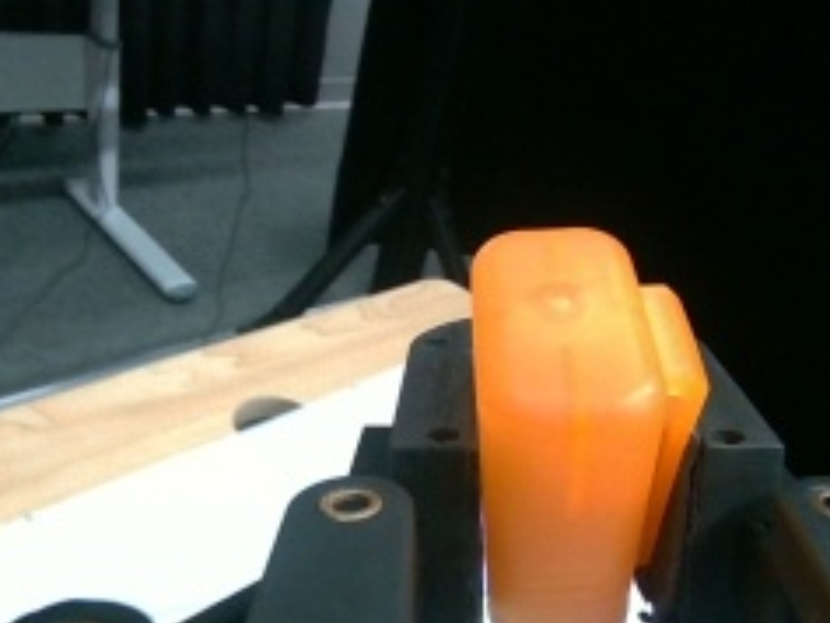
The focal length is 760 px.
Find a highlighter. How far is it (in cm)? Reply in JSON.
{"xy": [579, 414], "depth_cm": 7.3}
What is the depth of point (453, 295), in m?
0.659
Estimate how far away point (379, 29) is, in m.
1.367
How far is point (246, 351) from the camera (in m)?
0.520
